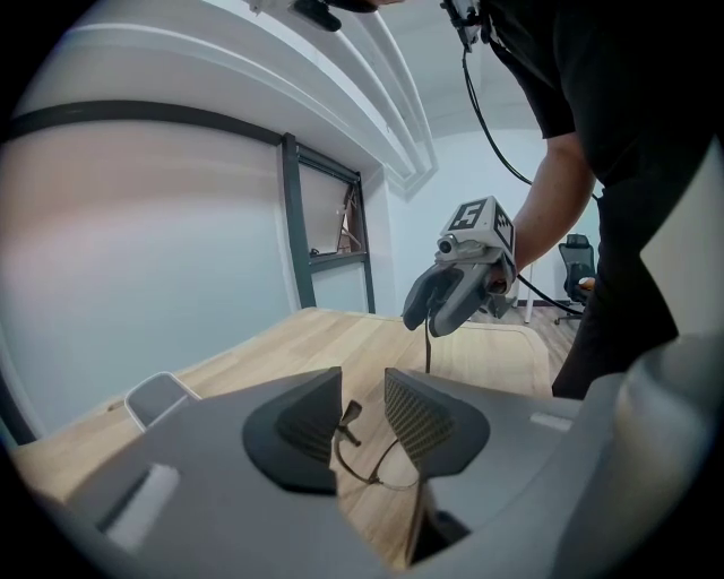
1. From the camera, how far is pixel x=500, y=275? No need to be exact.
It's roughly 7in from the lens.
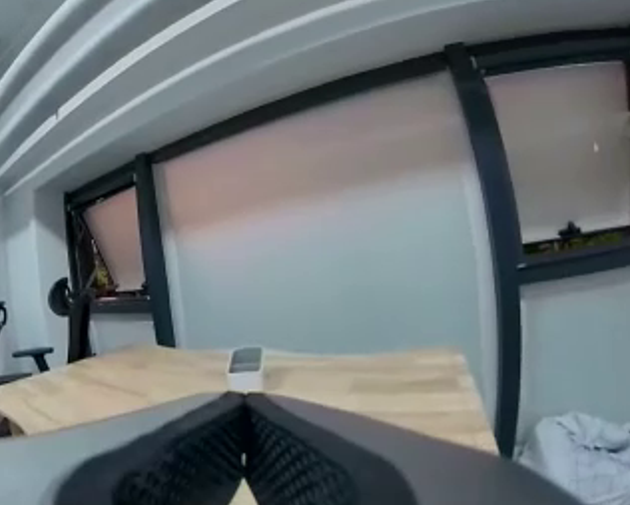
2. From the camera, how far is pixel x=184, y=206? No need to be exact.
It's roughly 61in from the lens.
